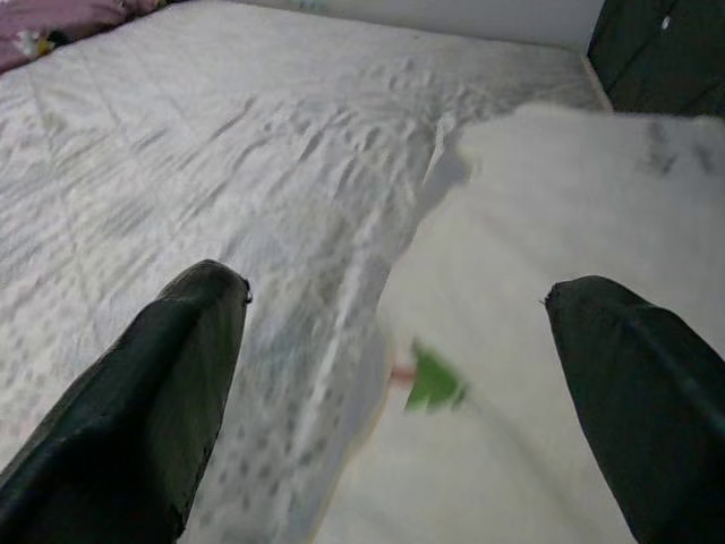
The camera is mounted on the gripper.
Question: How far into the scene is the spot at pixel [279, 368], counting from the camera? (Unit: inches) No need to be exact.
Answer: Estimated at 16 inches.

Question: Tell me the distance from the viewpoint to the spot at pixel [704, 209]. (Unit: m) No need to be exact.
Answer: 0.31 meters.

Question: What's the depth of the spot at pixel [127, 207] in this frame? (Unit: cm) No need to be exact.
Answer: The spot at pixel [127, 207] sits about 55 centimeters away.

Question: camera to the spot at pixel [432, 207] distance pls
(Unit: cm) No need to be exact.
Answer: Somewhere near 39 centimeters.

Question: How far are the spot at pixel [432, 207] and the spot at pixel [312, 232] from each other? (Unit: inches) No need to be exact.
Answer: Straight line: 8 inches.

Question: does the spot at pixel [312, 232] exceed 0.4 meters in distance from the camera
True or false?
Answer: True.

